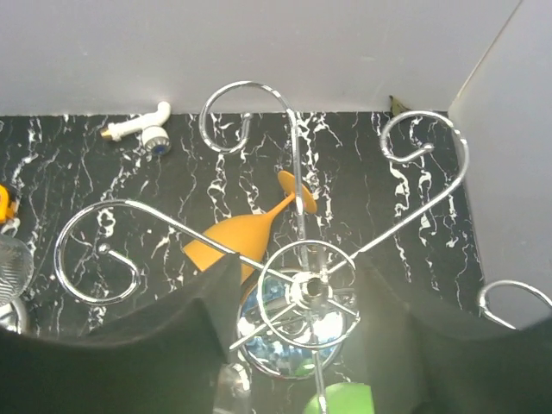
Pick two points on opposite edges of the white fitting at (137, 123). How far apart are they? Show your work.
Actual span ≈ 10.5 cm
Edge pixels: (104, 137), (170, 110)
Span in the image = √((170 − 104)² + (137 − 110)²) = 71 px
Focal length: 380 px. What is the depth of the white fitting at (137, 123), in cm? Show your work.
Depth = focal length × actual span / span in the image = 380 × 10.5 / 71 = 56.2 cm
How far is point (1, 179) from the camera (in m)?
0.539
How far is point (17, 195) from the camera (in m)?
0.533
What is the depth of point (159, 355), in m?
0.074
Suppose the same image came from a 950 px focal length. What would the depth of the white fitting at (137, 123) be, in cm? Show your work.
Depth = focal length × actual span / span in the image = 950 × 10.5 / 71 = 140.5 cm
